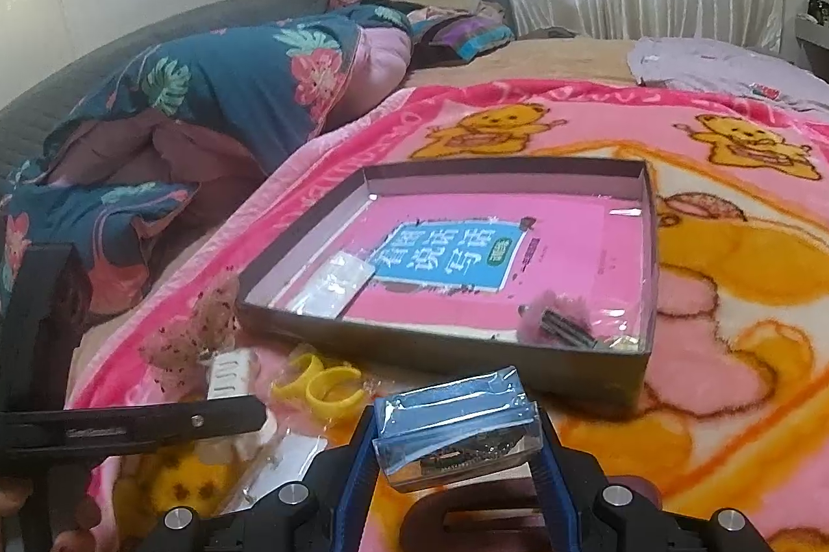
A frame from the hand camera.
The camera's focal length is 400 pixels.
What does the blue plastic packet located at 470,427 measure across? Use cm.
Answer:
2.7 centimetres
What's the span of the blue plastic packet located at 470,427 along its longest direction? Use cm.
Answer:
4.4 centimetres
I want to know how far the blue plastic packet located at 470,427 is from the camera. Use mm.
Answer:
98 millimetres
